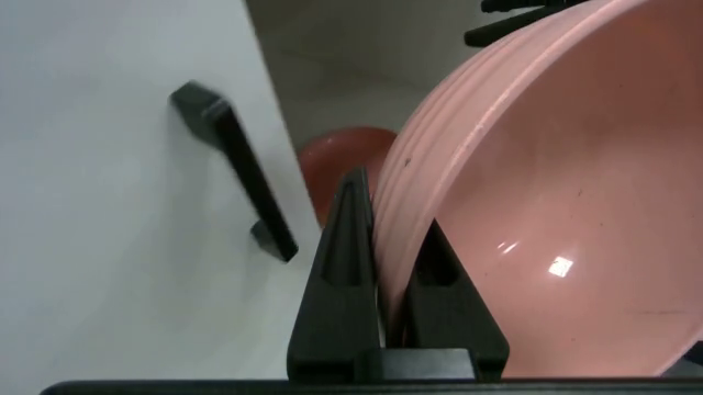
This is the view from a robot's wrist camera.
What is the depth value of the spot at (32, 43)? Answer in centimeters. The spot at (32, 43) sits about 8.8 cm away.
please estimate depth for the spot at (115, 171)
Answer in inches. Around 4.5 in.
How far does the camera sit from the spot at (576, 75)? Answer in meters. Somewhere near 0.129 m.
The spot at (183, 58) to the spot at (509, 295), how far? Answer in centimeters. Roughly 16.7 cm.
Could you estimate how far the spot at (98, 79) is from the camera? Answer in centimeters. The spot at (98, 79) sits about 10.2 cm away.
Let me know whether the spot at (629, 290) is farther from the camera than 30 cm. No.
